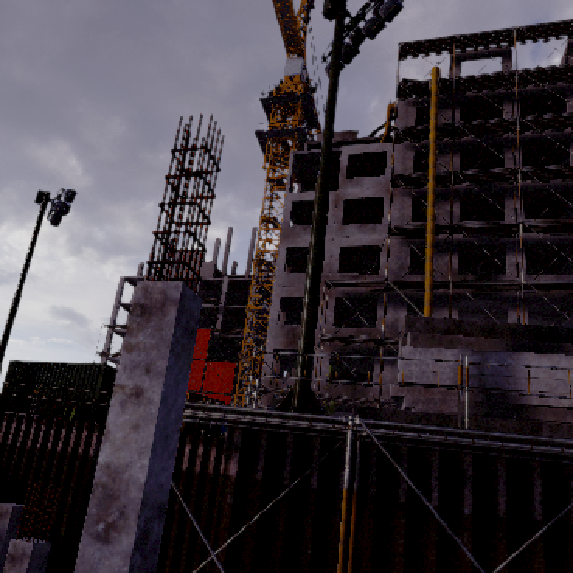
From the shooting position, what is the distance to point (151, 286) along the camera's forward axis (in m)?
5.71

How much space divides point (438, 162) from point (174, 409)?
112 ft

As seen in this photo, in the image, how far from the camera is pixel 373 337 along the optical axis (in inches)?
1338

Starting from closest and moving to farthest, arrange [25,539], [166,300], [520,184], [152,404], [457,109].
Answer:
[152,404] → [166,300] → [25,539] → [520,184] → [457,109]

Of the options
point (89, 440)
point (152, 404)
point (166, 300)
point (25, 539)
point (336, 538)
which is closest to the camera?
point (152, 404)

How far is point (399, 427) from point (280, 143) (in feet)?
180

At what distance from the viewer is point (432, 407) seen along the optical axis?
1197 centimetres

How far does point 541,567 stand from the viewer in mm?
7542

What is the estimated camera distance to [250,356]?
4715cm

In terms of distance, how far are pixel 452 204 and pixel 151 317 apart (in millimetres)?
32154

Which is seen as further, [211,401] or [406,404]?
[211,401]

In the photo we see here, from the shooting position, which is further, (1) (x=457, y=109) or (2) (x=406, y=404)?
(1) (x=457, y=109)

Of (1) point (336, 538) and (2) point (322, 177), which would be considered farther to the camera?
(2) point (322, 177)

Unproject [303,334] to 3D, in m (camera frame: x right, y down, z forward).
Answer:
(0.32, 1.05, 10.55)

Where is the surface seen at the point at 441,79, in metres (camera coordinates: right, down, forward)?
(11.12, -14.93, 38.80)

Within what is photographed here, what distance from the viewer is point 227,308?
64.9 metres

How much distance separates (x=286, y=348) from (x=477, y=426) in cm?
2552

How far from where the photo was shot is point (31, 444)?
62.1 ft

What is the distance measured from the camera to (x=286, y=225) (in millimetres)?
38900

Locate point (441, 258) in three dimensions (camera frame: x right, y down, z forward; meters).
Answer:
(10.38, -1.74, 35.18)

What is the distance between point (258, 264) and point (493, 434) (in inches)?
1790

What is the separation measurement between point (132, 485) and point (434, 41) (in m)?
43.2

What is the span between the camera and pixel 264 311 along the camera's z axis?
5006cm
